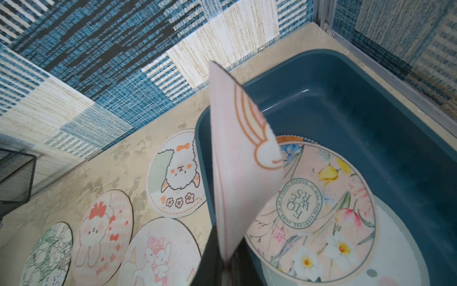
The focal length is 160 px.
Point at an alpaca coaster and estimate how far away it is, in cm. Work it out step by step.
Pixel: (175, 186)
Opposite edges: (167, 139), (180, 217)
Span in pixels = sqrt((180 - 167)**2 + (217 - 139)**2) = 79 px
Actual span ~ 17.0 cm
Distance from the camera = focal length * actual span / span in pixels = 160 * 17.0 / 79 = 34.4 cm
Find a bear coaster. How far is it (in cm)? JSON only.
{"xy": [103, 233], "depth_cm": 35.5}
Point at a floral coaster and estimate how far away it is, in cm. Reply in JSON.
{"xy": [48, 261], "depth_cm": 38.7}
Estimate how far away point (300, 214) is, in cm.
22.7
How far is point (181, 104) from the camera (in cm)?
42.5
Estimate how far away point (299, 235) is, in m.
0.222
